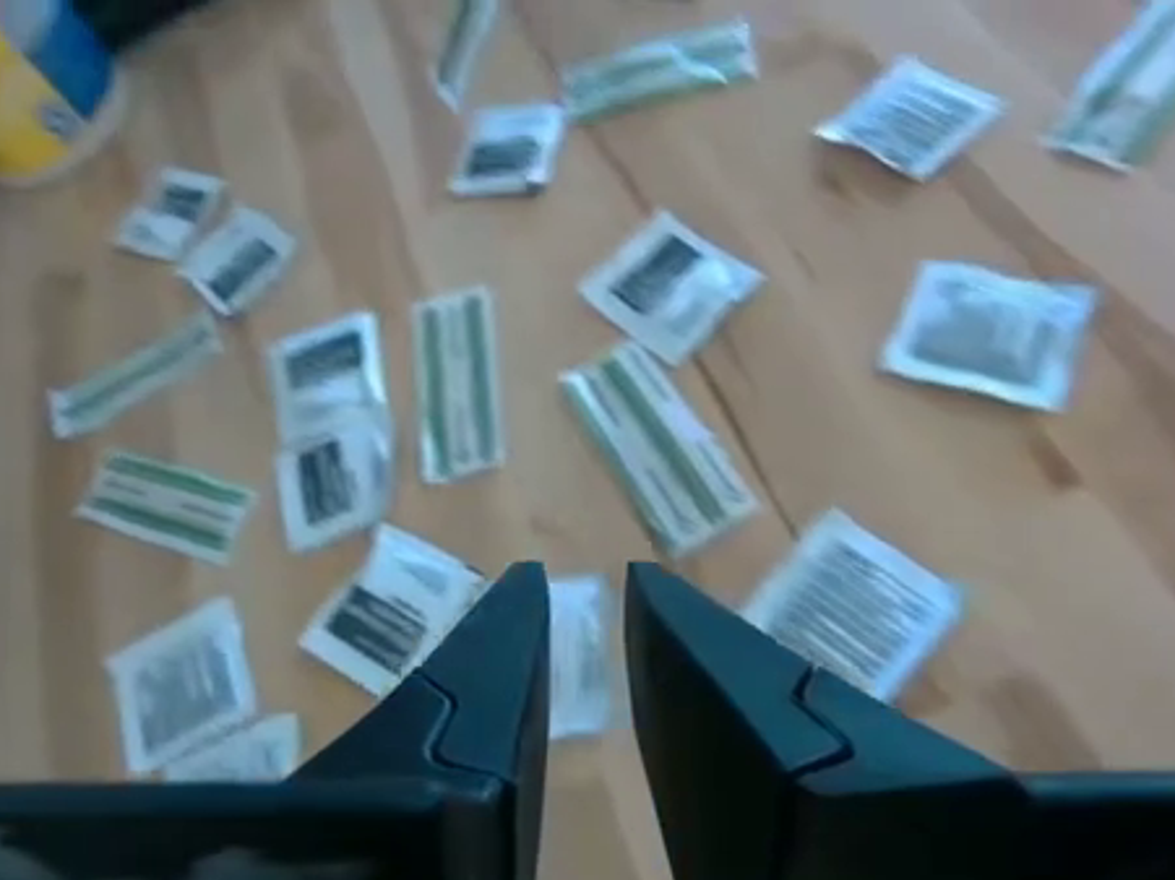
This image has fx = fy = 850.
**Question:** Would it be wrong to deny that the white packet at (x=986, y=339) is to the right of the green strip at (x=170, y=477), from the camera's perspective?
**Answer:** yes

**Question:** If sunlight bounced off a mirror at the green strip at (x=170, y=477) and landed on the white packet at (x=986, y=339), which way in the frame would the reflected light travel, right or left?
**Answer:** right

